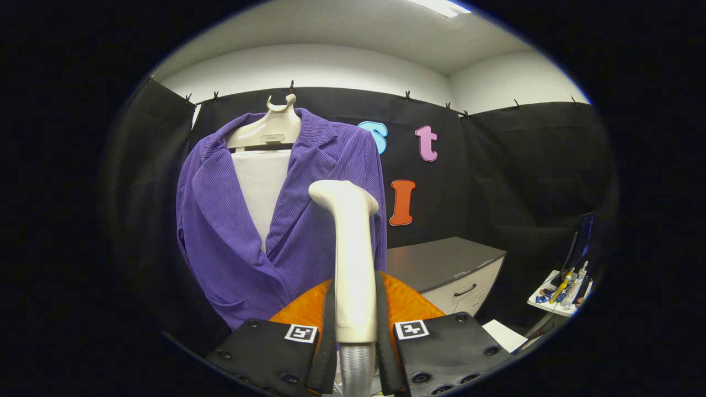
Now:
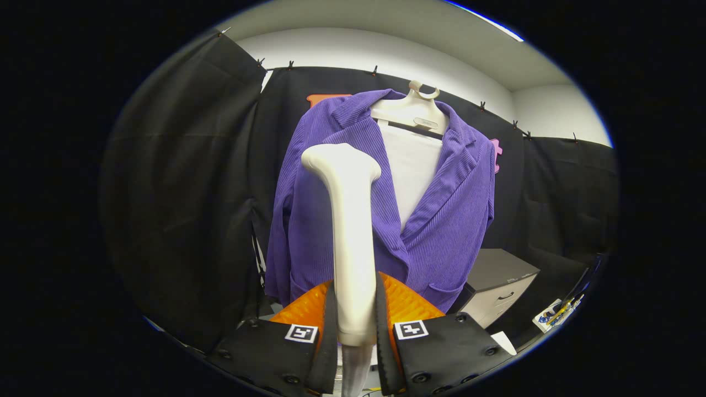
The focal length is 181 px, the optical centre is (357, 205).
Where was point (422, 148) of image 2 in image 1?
[271, 164]
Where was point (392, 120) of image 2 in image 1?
[247, 144]
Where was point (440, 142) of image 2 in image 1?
[289, 152]
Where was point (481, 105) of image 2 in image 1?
[406, 95]
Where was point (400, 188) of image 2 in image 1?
[255, 208]
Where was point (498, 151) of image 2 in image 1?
[432, 137]
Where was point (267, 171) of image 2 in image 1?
hidden
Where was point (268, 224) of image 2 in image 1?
hidden
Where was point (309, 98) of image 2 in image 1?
hidden
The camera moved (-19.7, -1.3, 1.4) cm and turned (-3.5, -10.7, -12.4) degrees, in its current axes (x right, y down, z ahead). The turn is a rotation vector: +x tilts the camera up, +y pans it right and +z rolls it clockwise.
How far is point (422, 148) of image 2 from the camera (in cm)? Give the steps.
In image 1: (271, 164)
Lens distortion: too large to triangulate
Depth ~ 30.2 cm
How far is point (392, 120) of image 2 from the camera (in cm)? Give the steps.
In image 1: (247, 144)
Lens distortion: too large to triangulate
Depth ~ 30.2 cm
